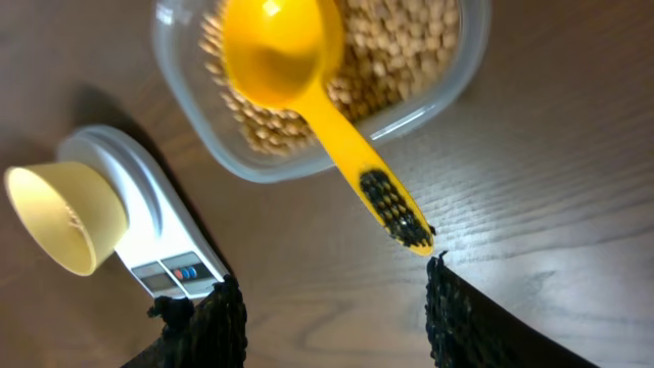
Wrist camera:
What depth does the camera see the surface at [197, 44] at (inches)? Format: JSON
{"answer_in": 7.6}

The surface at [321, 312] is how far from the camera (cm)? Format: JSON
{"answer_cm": 32.7}

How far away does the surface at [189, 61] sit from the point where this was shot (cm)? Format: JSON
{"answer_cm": 19.3}

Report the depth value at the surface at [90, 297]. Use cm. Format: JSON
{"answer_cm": 56.2}

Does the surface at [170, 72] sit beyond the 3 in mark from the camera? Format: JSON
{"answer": true}

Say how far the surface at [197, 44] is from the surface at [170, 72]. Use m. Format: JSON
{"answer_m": 0.023}

